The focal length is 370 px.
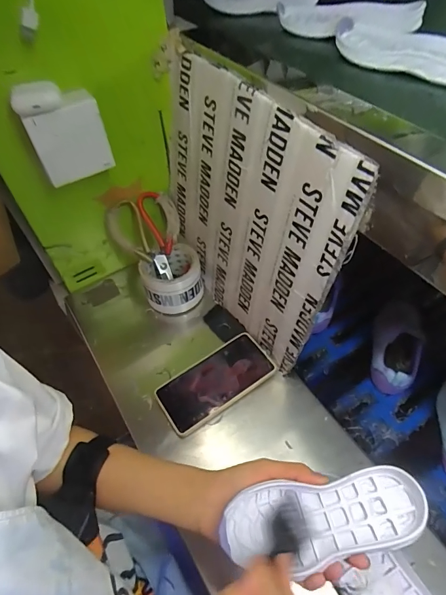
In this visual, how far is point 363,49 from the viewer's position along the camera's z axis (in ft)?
1.408

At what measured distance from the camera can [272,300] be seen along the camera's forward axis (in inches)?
19.20

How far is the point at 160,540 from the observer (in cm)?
49.5

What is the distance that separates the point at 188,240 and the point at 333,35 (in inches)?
13.38

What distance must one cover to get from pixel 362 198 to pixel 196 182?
0.968 ft

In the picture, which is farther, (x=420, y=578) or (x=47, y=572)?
(x=420, y=578)

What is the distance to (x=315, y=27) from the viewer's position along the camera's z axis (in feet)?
1.581

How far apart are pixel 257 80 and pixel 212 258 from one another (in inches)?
10.67

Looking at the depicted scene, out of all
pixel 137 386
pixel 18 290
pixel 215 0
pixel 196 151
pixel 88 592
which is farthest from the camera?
pixel 137 386

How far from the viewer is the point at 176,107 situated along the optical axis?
1.693ft

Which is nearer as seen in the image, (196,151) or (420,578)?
(420,578)

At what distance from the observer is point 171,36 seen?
1.558 feet

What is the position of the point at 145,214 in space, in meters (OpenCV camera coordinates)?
(-0.128, -0.137, 0.606)

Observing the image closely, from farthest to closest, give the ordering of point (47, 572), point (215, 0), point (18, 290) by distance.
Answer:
point (18, 290) > point (215, 0) > point (47, 572)

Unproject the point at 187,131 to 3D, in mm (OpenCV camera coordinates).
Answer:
(-50, -235, 521)

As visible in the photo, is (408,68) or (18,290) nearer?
(408,68)

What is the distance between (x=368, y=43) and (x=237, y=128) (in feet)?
0.614

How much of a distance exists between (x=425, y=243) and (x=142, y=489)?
34.1cm

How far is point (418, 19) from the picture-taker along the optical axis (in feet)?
1.460

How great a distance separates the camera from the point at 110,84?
1.660 feet

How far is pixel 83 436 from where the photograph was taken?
384 millimetres

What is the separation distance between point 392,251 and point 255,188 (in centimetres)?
17.8

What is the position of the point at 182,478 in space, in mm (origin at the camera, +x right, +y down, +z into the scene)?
(-40, 178, 357)
